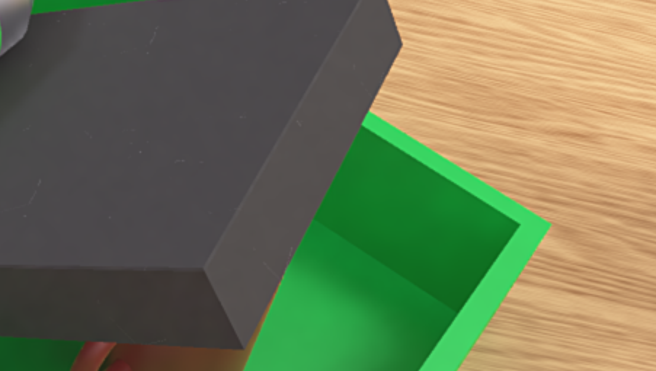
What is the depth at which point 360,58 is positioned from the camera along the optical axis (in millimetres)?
491

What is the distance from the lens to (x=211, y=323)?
40.6 cm

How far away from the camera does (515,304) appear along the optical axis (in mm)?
648

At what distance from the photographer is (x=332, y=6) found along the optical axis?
497 millimetres

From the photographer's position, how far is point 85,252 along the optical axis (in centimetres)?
41.7

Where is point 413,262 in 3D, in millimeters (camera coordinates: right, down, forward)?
(42, 38, 624)

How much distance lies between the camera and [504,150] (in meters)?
0.727

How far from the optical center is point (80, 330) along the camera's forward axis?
0.436m

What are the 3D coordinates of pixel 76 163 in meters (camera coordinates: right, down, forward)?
(-0.095, -0.008, 0.466)

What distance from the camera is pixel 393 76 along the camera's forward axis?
2.440 feet

